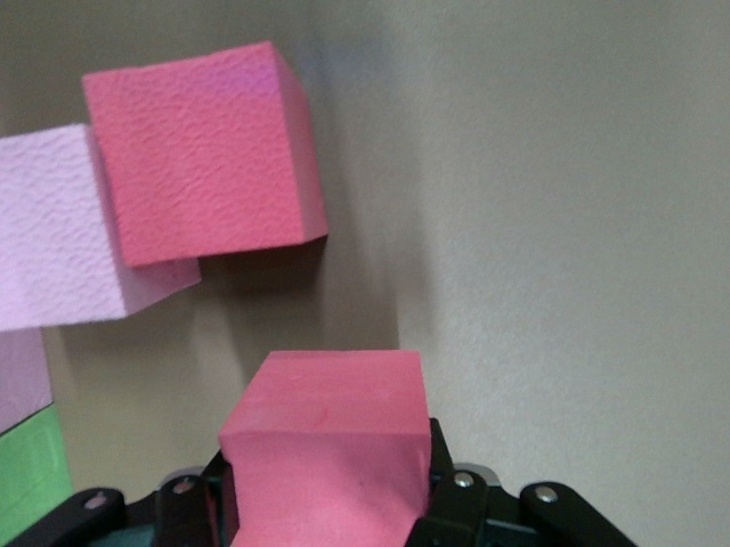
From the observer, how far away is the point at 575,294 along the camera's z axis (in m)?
0.195

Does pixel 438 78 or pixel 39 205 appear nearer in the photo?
pixel 39 205

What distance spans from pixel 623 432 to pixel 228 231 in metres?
0.197

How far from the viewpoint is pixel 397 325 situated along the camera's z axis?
20.1 centimetres

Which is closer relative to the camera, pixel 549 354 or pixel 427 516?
pixel 427 516

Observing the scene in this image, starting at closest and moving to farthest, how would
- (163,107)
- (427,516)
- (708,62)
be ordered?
(427,516)
(163,107)
(708,62)

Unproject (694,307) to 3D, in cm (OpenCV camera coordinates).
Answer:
(14.5, 1.4, 19.4)

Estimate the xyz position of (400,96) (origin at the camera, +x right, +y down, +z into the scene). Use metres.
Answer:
(0.014, -0.076, 0.186)

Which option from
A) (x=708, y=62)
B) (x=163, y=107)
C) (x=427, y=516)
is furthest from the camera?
(x=708, y=62)

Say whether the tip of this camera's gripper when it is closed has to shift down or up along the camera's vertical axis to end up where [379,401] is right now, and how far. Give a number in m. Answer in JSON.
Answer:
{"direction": "up", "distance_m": 0.022}

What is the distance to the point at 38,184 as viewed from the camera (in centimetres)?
13.2

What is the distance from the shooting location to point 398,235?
0.195 meters

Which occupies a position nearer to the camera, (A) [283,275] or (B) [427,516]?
(B) [427,516]

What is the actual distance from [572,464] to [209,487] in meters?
0.171

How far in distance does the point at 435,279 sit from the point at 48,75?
19.2 cm

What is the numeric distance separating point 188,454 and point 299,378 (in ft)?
0.360

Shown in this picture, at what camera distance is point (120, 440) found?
21.8 cm

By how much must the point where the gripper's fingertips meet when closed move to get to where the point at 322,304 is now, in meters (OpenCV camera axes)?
(-0.010, -0.046, 0.038)

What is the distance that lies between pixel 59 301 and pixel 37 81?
118 millimetres

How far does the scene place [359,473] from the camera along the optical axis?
0.120 metres

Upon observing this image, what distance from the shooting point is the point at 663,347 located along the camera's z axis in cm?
19.7

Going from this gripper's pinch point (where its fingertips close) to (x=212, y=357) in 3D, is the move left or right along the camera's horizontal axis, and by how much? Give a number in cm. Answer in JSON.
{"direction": "left", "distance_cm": 6.2}

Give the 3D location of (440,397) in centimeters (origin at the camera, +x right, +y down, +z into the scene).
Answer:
(3.4, 5.7, 20.6)

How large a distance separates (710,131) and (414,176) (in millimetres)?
124

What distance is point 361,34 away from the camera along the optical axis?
0.183 m

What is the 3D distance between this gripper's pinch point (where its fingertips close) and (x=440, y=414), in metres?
0.063

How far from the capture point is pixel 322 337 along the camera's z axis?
0.204 metres
